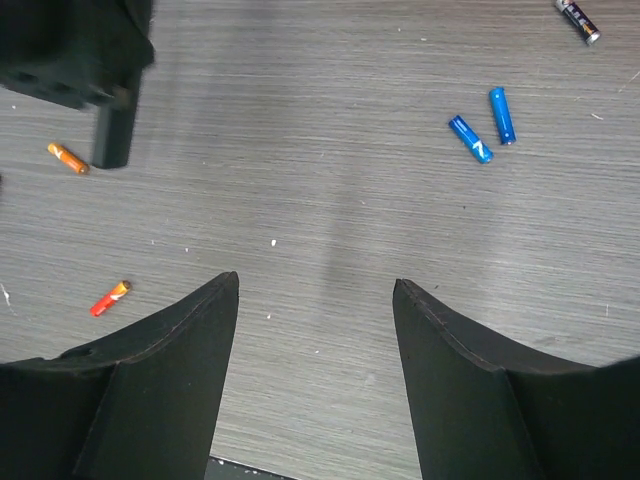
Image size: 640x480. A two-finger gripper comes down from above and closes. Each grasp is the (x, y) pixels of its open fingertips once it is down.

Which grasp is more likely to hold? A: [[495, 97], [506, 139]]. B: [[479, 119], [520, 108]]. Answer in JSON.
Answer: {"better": "B", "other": "too_narrow"}

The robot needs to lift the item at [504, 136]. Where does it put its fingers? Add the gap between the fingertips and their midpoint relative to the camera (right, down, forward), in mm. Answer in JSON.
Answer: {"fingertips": [[479, 123], [522, 113]], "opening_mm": 32, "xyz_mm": [137, -92, 296]}

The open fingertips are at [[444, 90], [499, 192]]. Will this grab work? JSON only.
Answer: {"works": true}

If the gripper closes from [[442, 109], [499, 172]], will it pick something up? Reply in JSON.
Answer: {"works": true}

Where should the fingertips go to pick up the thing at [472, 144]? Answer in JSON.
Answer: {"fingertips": [[443, 105], [497, 178]]}

